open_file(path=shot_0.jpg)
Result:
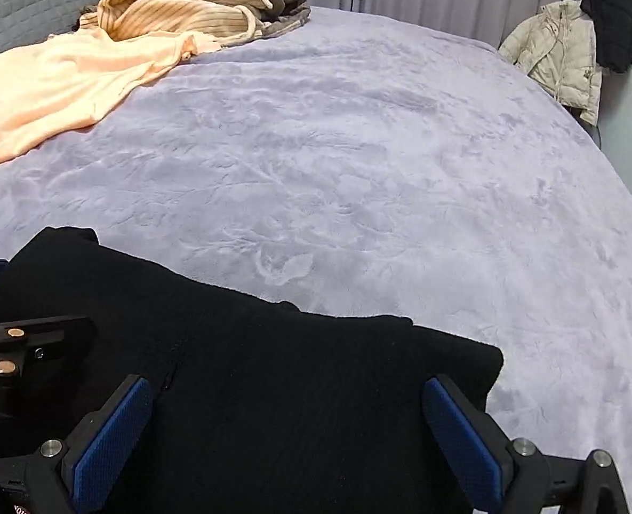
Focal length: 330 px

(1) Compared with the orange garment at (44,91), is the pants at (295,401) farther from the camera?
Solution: No
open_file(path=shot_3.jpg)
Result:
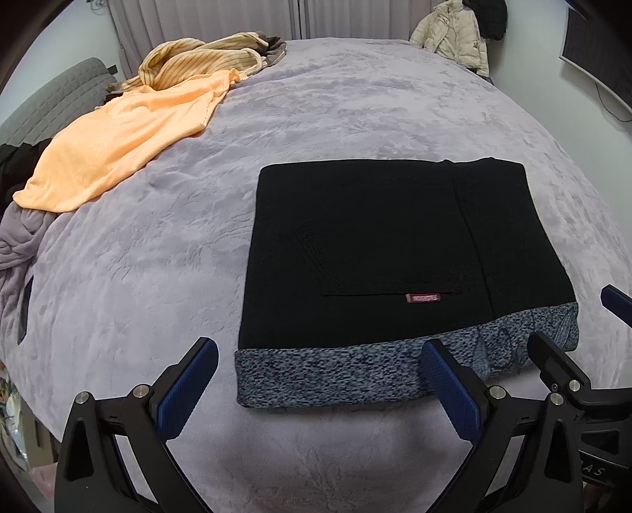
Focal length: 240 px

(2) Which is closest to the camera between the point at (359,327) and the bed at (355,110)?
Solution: In this photo, of the point at (359,327) and the bed at (355,110), the one closer to the camera is the point at (359,327).
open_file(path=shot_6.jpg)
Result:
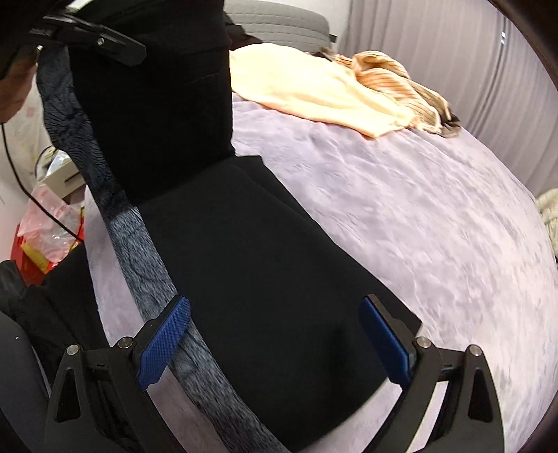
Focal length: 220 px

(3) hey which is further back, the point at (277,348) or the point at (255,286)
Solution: Out of the point at (277,348) and the point at (255,286), the one further from the camera is the point at (255,286).
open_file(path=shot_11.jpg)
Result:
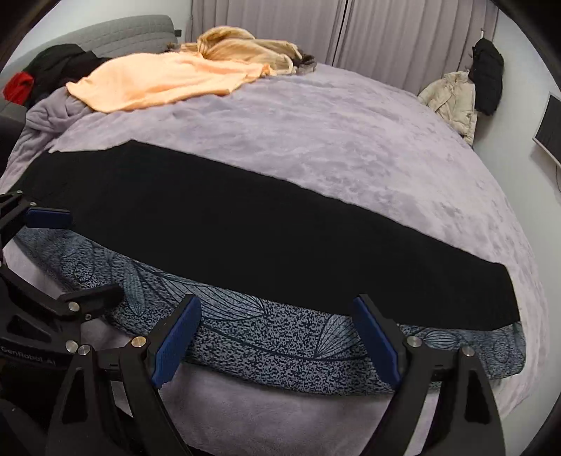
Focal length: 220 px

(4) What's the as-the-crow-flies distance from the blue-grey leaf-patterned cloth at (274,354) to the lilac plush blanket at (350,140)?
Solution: The 3D distance between the blue-grey leaf-patterned cloth at (274,354) and the lilac plush blanket at (350,140) comes to 13.4 in.
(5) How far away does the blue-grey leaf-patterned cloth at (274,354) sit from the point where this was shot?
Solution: The blue-grey leaf-patterned cloth at (274,354) has a depth from the camera of 4.5 in.
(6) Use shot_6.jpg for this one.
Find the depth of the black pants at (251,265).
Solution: Looking through the camera, the black pants at (251,265) are about 7.4 in away.
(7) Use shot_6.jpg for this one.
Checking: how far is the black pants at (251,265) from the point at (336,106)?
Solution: Taking depth into account, the black pants at (251,265) and the point at (336,106) are 20.4 in apart.
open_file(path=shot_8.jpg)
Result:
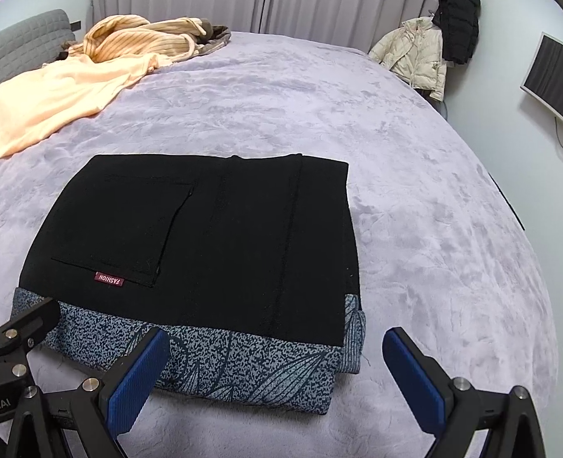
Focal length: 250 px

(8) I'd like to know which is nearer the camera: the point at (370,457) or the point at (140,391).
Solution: From the camera's viewpoint, the closer of the point at (370,457) and the point at (140,391) is the point at (140,391).
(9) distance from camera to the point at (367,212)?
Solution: The camera's distance to the point at (367,212) comes out to 10.2 in.
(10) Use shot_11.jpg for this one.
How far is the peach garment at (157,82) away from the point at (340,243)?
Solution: The 3D distance between the peach garment at (157,82) and the point at (340,243) comes to 25.8 in.
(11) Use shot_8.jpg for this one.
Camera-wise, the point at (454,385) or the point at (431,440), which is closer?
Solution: Comparing the point at (454,385) with the point at (431,440), the nearer to the camera is the point at (454,385).
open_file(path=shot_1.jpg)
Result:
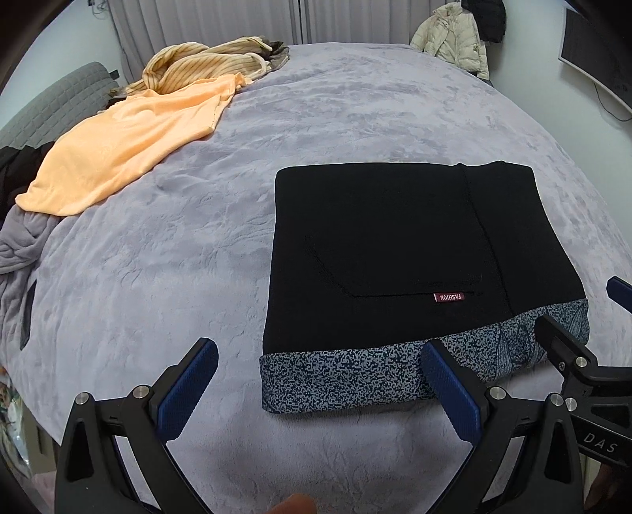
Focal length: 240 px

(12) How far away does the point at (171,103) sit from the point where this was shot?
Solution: The camera is separated from the point at (171,103) by 16.7 in.
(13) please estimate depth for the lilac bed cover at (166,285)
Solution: The distance from the camera to the lilac bed cover at (166,285) is 8.2 in.
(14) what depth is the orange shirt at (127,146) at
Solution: Along the camera's viewing axis, the orange shirt at (127,146) is 14.2 in out.
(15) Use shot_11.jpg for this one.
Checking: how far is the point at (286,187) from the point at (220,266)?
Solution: distance from the point at (286,187) to the point at (220,266) is roughly 4.1 in
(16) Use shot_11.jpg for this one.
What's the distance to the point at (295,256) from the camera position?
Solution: The estimated depth of the point at (295,256) from the camera is 6.3 in.
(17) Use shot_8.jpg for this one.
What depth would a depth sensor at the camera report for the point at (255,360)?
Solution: The distance between the lens and the point at (255,360) is 4.4 in.
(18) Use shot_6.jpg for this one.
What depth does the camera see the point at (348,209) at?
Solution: Measured from the camera, the point at (348,209) is 10.3 in away.
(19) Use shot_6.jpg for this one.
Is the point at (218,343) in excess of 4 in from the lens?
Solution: Yes
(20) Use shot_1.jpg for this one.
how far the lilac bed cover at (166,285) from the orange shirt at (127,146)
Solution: The lilac bed cover at (166,285) and the orange shirt at (127,146) sit about 16.5 in from each other.
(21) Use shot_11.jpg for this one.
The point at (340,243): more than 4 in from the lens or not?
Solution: Yes
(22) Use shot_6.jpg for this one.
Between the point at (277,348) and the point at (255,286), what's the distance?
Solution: The vector from the point at (277,348) to the point at (255,286) has a length of 2.2 in.
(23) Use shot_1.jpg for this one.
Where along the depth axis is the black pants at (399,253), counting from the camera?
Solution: The black pants at (399,253) appear at a camera distance of 5.8 in.
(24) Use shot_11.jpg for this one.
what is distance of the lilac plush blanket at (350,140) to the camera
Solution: The lilac plush blanket at (350,140) has a depth from the camera of 12.7 in.
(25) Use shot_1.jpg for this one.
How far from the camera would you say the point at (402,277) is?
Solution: The camera is separated from the point at (402,277) by 5.4 in.
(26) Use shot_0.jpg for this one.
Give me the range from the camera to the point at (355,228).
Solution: Relative to the camera, the point at (355,228) sits at a depth of 9.3 in.
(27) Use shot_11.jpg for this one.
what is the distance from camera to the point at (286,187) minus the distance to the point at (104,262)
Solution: Subtracting the depth of the point at (104,262) from that of the point at (286,187) gives 2.8 in.
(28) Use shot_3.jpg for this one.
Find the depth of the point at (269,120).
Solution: The distance between the lens and the point at (269,120) is 13.4 in.
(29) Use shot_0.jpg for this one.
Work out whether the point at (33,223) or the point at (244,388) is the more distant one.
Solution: Ranking the point at (33,223) and the point at (244,388) by depth, the farther comes out as the point at (33,223).
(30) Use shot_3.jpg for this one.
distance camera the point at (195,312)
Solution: The point at (195,312) sits 7.4 in from the camera.
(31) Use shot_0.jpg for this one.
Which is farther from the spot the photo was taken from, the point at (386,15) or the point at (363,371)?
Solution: Seen from the camera, of the point at (386,15) and the point at (363,371) the further one is the point at (386,15).
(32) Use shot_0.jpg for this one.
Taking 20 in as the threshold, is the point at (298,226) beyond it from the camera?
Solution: No
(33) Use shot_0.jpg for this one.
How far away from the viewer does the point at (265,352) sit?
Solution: The point at (265,352) lies at roughly 4.7 in from the camera.
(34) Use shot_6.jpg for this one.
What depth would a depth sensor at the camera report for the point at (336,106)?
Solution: Looking through the camera, the point at (336,106) is about 19.0 in away.
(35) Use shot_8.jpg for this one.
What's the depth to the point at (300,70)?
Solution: The point at (300,70) appears at a camera distance of 24.6 in.
